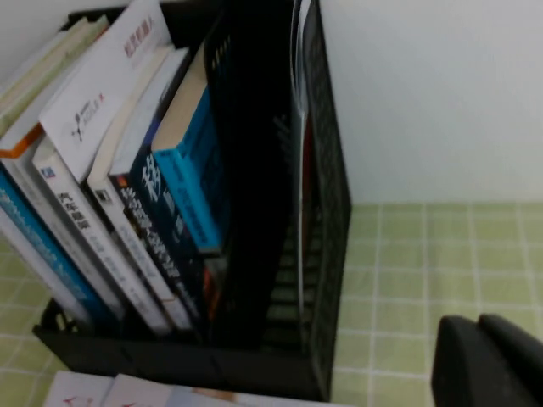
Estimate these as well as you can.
Query: 0.3 metres — is the holder at pixel 327,213 closer than that to the camera?
Result: no
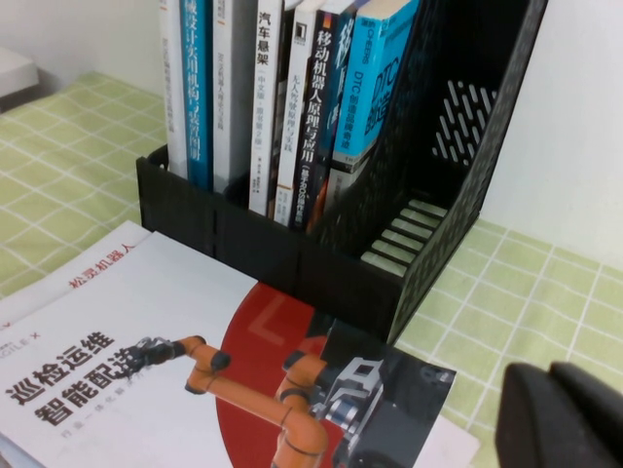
Query: 0.3 metres — is the book at pixel 194,380 closer than that to the camera?
Result: no
